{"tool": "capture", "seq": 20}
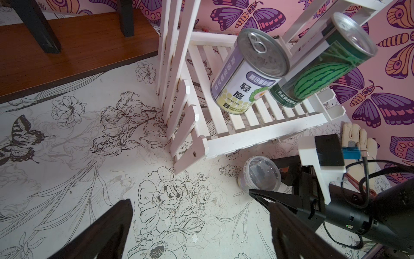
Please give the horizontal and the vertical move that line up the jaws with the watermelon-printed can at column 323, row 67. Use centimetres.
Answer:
right by 17.2 centimeters, up by 6.6 centimeters
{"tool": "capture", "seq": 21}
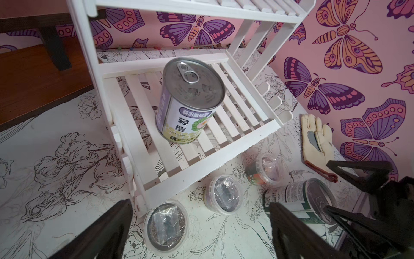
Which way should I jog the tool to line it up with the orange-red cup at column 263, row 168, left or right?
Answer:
right
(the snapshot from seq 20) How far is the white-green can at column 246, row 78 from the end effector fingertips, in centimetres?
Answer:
roughly 14.0 centimeters
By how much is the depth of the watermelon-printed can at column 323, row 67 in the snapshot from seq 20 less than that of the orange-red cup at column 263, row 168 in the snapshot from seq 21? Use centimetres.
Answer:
13.5 centimeters
